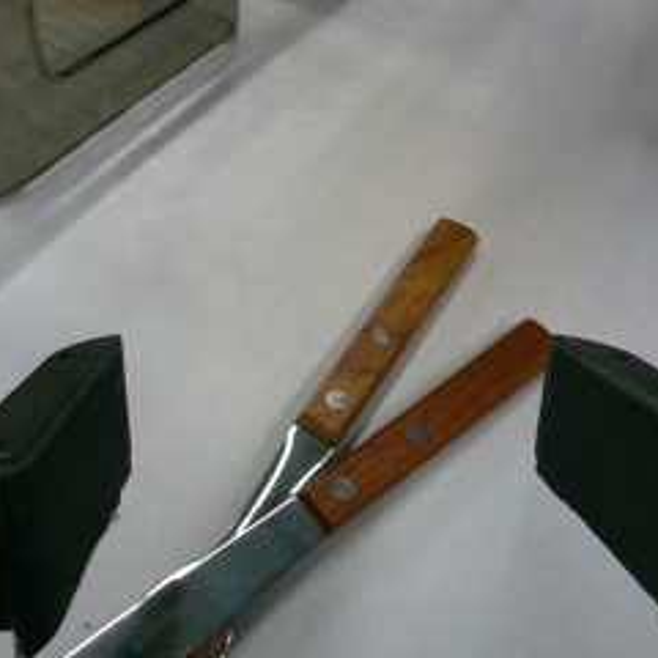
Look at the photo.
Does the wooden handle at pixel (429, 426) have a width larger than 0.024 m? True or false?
False
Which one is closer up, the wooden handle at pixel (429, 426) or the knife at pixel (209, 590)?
The knife
